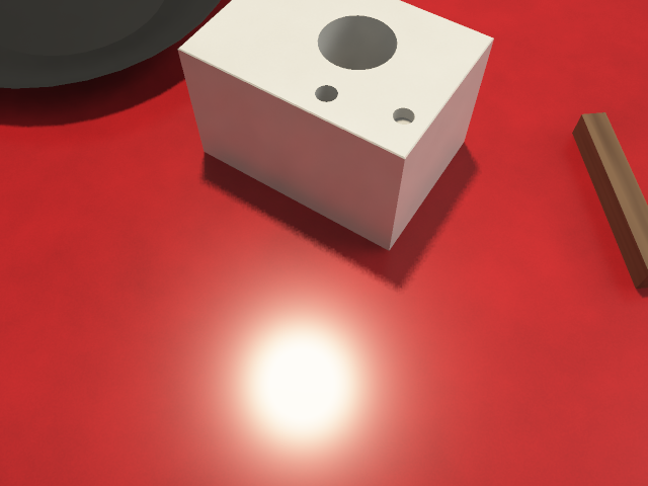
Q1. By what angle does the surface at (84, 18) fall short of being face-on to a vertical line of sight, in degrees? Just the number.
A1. 0

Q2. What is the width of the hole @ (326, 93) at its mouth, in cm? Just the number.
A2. 1

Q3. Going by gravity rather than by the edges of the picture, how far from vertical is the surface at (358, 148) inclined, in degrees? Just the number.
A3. 0

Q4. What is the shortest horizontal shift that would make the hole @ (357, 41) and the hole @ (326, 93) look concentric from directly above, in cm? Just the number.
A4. 3

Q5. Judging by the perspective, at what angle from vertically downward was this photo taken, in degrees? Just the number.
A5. 31

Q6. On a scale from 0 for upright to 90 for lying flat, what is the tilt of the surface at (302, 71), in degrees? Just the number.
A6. 90

